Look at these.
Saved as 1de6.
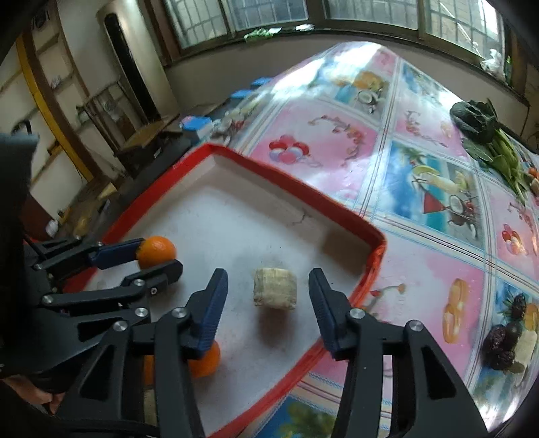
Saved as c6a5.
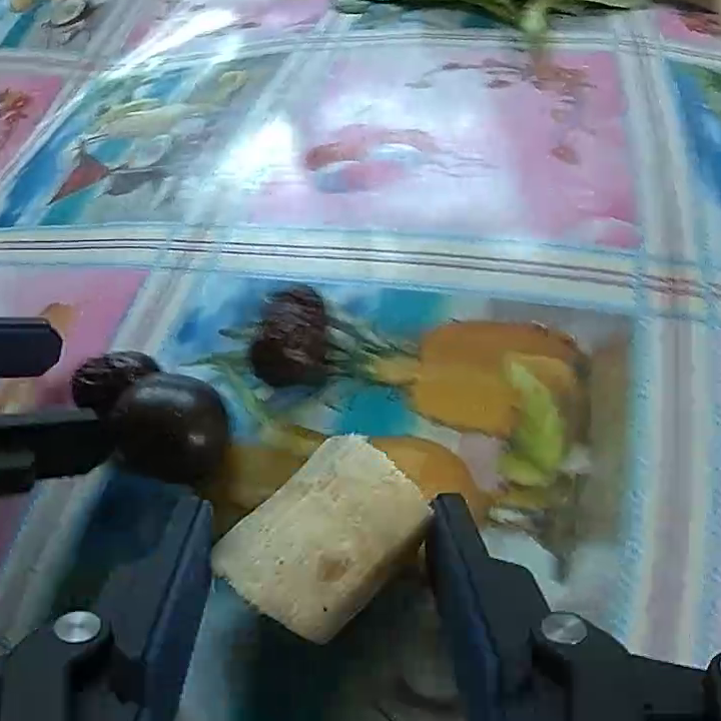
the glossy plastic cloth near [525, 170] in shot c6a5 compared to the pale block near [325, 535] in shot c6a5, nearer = pale block
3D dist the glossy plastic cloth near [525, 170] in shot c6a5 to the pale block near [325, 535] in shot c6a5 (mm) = 138
